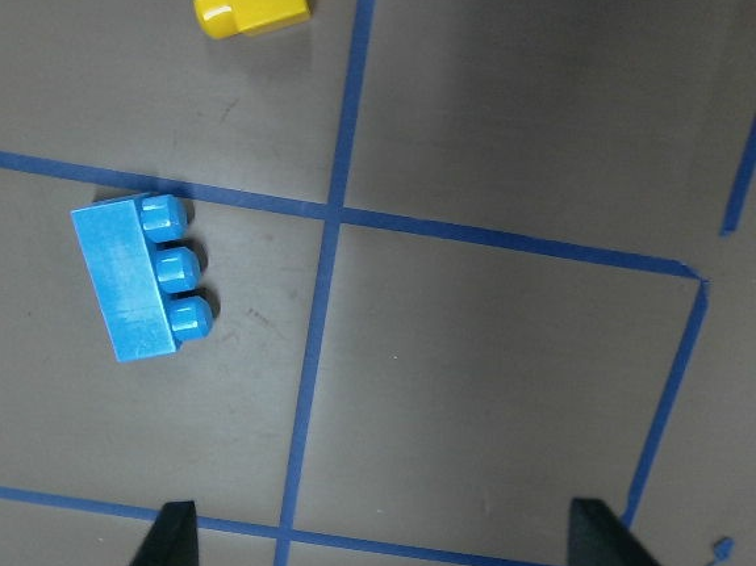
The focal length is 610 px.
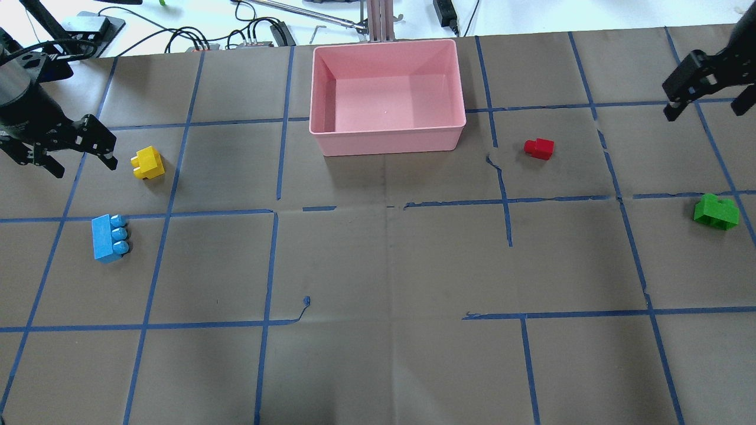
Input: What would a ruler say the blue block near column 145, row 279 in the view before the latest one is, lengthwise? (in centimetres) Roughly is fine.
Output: 10 cm
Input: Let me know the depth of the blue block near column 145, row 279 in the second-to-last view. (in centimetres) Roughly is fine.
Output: 35 cm
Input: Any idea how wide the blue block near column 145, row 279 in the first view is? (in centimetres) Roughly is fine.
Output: 6 cm
